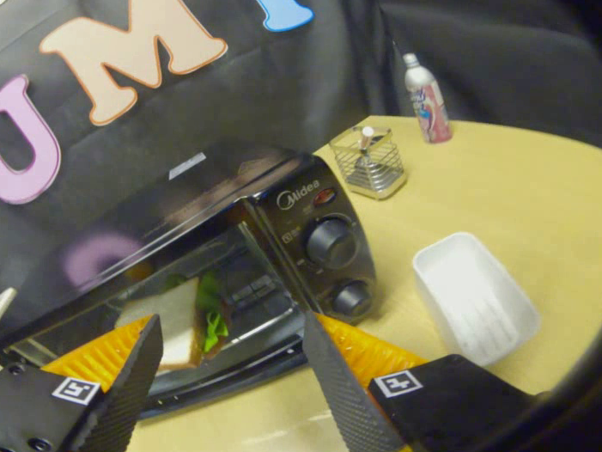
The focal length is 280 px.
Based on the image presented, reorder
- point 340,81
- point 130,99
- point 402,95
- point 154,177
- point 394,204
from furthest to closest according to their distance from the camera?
1. point 402,95
2. point 340,81
3. point 154,177
4. point 130,99
5. point 394,204

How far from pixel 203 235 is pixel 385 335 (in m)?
0.191

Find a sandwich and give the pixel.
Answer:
(180,320)

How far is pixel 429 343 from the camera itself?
20.6 centimetres

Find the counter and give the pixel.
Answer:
(537, 170)

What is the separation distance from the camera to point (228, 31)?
0.499 metres

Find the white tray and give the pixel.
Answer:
[472,298]

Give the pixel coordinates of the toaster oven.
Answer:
(228, 247)

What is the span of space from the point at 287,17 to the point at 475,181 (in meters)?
0.639

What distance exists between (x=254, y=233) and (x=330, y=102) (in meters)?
0.682

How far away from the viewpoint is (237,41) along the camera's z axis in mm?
521

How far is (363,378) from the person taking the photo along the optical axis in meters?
0.088

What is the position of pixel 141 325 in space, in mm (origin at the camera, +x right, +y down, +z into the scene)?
(-76, 60, 117)

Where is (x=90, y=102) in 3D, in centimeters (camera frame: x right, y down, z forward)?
(-43.6, -30.6, 42.2)

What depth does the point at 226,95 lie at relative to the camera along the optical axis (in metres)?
0.570

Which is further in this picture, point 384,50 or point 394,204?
point 384,50

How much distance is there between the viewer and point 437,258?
250mm

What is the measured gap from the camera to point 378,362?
9.9cm

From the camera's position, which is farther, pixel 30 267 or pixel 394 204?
pixel 30 267

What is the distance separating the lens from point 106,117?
45.6 centimetres

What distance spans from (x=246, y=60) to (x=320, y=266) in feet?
2.030
